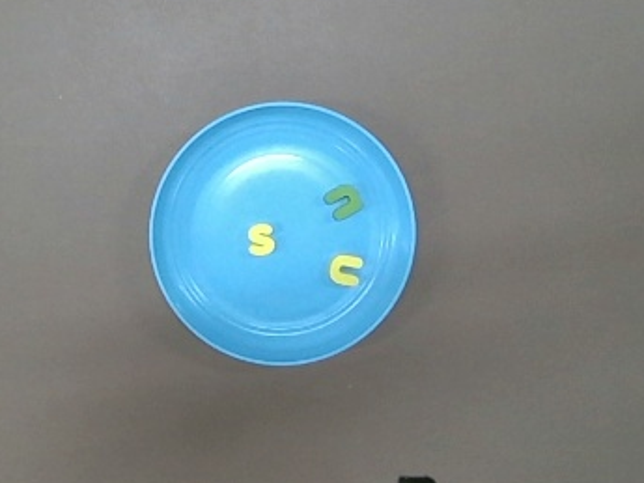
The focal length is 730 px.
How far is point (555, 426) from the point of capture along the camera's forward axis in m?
0.61

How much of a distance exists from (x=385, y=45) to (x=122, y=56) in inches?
7.82

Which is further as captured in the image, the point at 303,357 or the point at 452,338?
the point at 452,338

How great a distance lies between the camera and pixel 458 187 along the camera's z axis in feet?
1.88

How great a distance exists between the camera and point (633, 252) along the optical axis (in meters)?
0.59

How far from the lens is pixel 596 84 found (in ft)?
1.88

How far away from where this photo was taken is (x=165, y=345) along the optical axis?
1.843ft

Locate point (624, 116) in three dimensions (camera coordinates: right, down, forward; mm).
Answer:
(228, -96, 578)

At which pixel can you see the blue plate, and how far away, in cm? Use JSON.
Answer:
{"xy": [226, 304], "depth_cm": 55.3}

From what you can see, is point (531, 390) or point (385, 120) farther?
point (531, 390)

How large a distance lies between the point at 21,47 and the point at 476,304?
0.40m

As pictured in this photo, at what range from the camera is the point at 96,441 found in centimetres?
56.6

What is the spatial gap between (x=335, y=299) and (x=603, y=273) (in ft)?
0.69

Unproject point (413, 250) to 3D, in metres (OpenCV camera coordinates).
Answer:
(0.066, 0.007, 0.547)

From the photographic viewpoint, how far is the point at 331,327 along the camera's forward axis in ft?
1.83

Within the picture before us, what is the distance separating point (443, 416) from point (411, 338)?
0.227ft

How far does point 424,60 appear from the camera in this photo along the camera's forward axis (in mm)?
555
